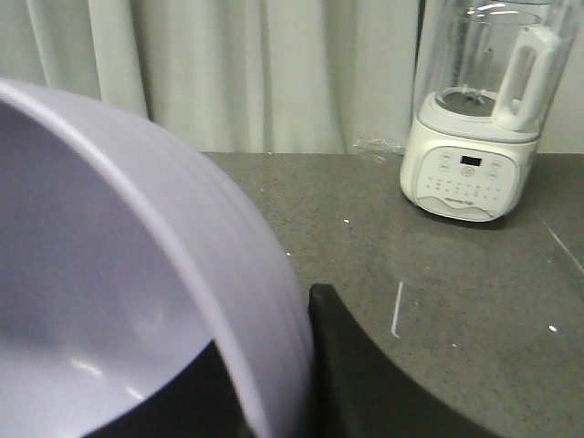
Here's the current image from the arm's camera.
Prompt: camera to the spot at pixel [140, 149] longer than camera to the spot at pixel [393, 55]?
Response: No.

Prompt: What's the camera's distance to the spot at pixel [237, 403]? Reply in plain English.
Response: 6.7 centimetres or so.

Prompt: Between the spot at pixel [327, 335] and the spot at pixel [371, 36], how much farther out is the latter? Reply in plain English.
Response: Approximately 78.9 centimetres.

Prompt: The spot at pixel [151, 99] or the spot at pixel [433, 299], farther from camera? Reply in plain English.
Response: Probably the spot at pixel [151, 99].

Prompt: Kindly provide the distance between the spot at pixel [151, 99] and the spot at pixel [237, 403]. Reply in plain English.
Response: Best guess: 94.0 centimetres.

